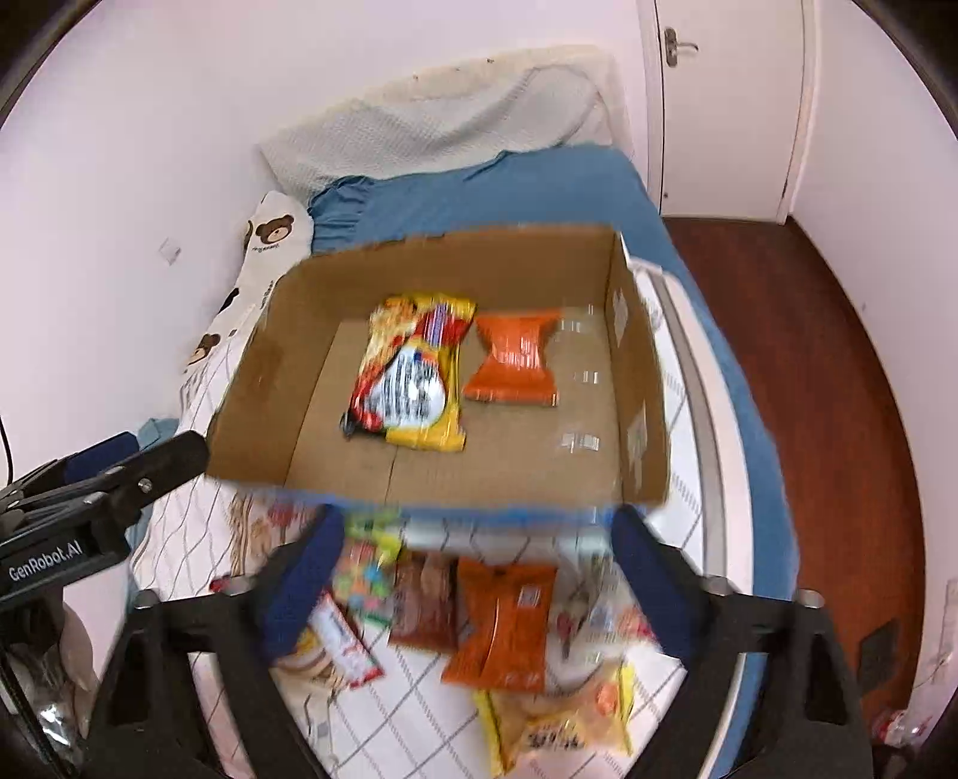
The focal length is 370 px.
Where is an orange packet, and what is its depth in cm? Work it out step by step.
Location: (515, 360)
Edge pixels: (510, 402), (513, 313)
Apparent size = √((513 − 510)² + (402 − 313)²) = 89 px
Actual size ≈ 8.2 cm
Distance = focal length × actual size / apparent size = 370 × 8.2 / 89 = 34.1 cm
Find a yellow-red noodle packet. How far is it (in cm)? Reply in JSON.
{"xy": [414, 372], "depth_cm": 31.8}
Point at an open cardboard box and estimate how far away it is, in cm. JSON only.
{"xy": [264, 384], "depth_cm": 29.2}
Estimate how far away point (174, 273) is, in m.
0.846
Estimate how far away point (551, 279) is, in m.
0.333
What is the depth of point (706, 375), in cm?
29.7
